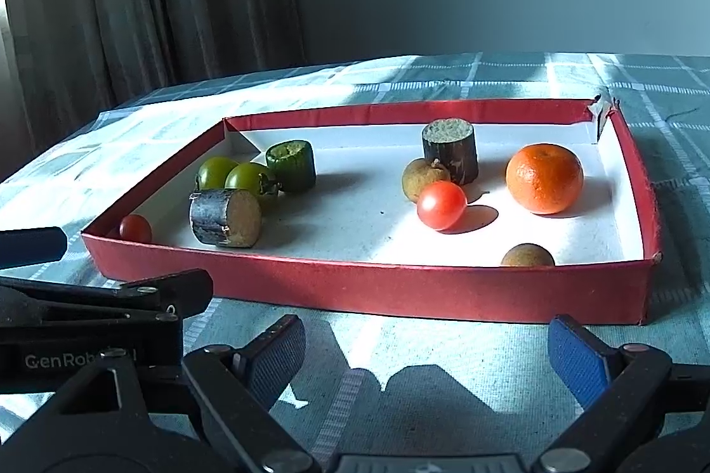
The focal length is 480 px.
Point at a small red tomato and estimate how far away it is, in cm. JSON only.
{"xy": [440, 202], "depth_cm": 25.5}
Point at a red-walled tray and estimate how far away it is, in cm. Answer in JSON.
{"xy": [606, 291], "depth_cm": 17.7}
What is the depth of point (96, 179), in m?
0.398
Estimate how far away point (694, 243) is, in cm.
22.4
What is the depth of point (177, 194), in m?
0.326
